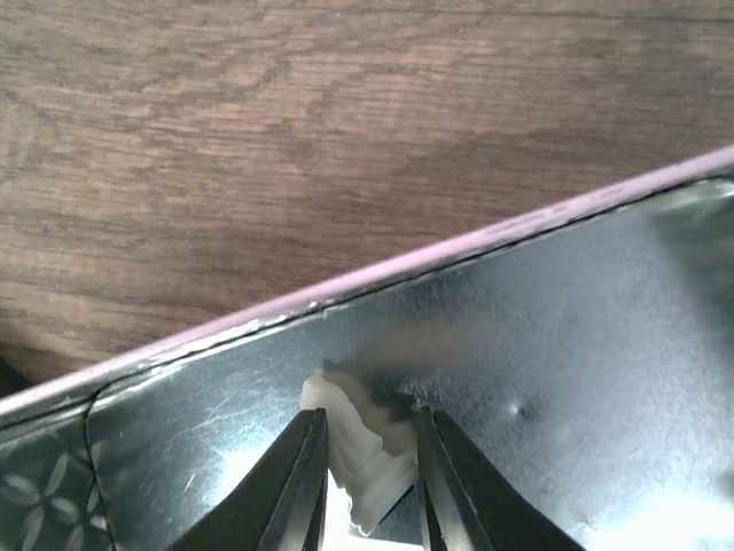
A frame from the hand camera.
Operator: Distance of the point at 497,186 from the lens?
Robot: 107mm.
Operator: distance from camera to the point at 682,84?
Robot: 103mm.
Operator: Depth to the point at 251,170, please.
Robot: 115mm.
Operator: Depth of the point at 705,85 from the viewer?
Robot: 103mm.
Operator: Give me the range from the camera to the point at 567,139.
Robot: 106mm.
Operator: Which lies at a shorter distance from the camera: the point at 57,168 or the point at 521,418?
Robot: The point at 521,418.
